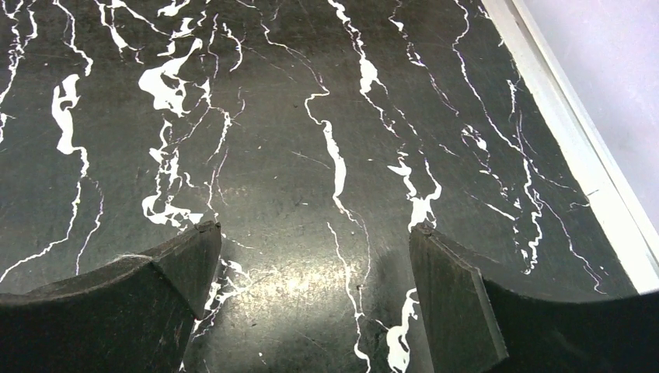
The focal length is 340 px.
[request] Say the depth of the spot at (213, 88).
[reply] 202 millimeters.
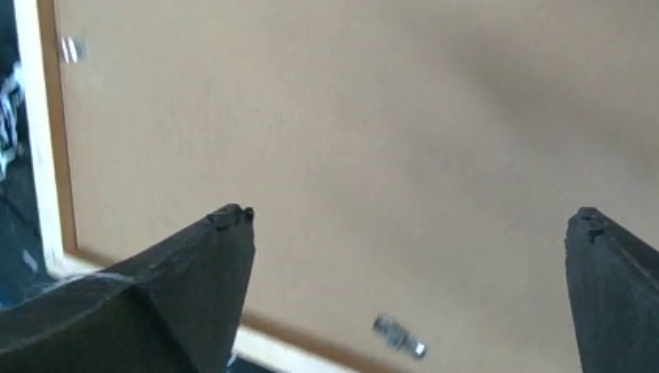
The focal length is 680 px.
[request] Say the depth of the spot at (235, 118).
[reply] 278 millimeters.
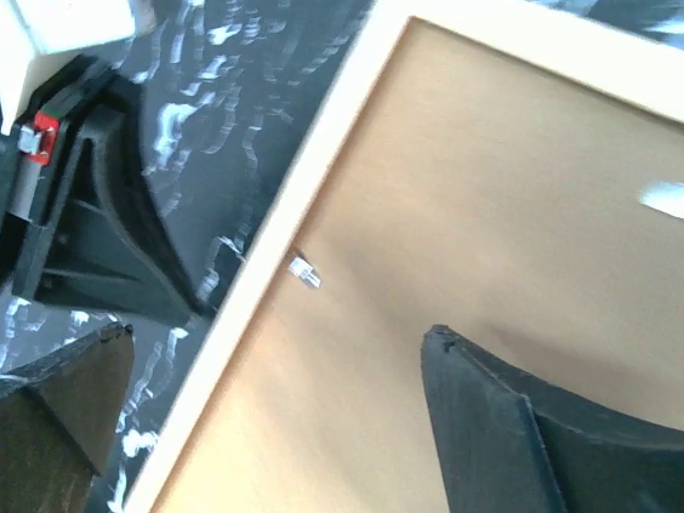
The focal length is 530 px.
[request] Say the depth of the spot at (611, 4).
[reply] 170 millimeters.
